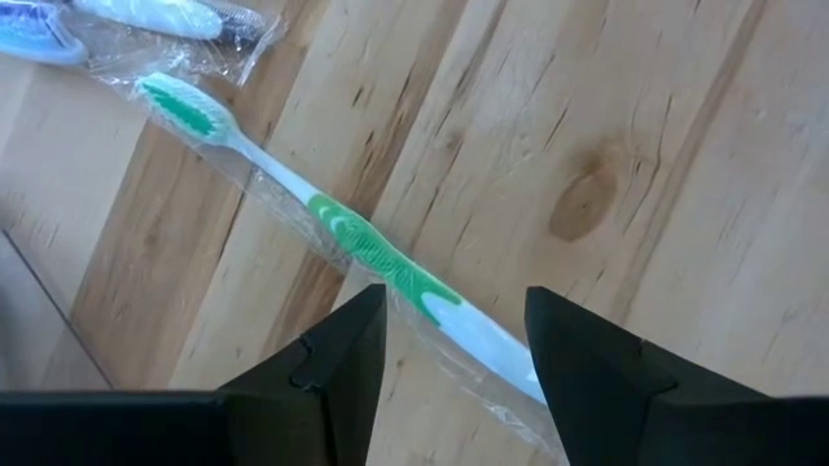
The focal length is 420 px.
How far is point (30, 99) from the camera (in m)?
0.151
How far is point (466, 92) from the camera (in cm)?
14.8
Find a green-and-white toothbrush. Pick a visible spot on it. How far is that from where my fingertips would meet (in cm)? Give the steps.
Where the fingertips would meet: pixel (456, 309), depth ~ 11.0 cm
Green-and-white toothbrush: pixel (191, 110), depth ~ 14.0 cm
Forward = object depth - fingertip depth = 14.0 - 11.0 = 3.0 cm
Right of the fingertips ~ -8.6 cm
Down from the fingertips ~ -6.1 cm
Total distance = sqrt(forward**2 + right**2 + down**2) = sqrt(3.0**2 + (-8.6)**2 + (-6.1)**2) = 11.0 cm
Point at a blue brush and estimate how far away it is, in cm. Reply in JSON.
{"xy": [35, 38], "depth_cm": 14.4}
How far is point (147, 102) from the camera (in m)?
0.150
